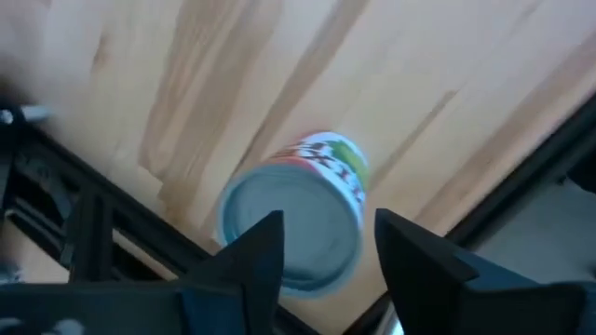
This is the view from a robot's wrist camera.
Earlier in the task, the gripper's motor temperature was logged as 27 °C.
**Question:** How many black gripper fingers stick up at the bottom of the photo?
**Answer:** Two black gripper fingers stick up at the bottom of the photo.

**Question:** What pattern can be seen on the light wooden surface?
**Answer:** The wooden surface has darker brown streaks running through the lighter wood.

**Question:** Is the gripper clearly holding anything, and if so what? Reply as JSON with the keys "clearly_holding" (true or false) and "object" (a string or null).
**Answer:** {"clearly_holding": false, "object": null}

**Question:** How far am I from the can at [292, 219], measured at the fingertips?
**Answer:** about 2.3 cm

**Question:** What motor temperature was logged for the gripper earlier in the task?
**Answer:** The gripper's motor temperature was logged as 27 °C.

